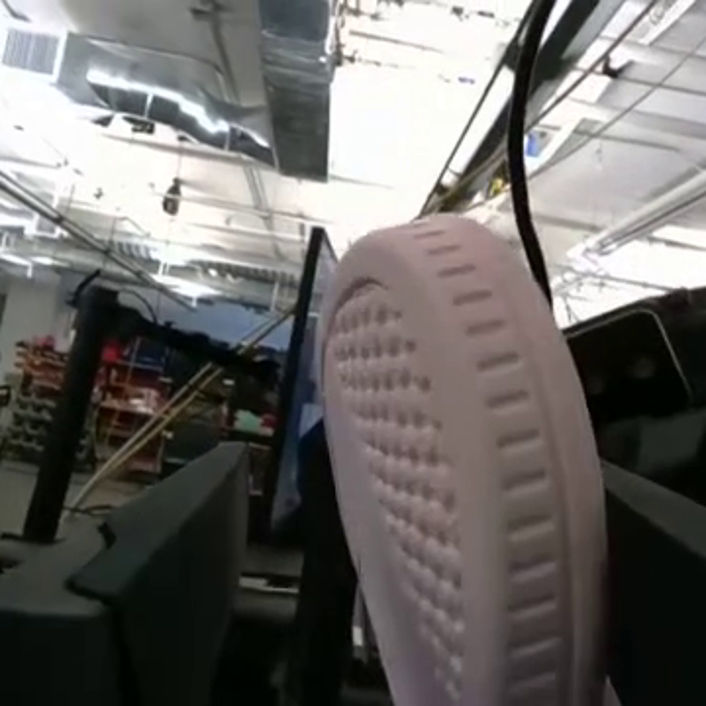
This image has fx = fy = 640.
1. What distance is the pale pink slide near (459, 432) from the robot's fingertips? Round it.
3 centimetres
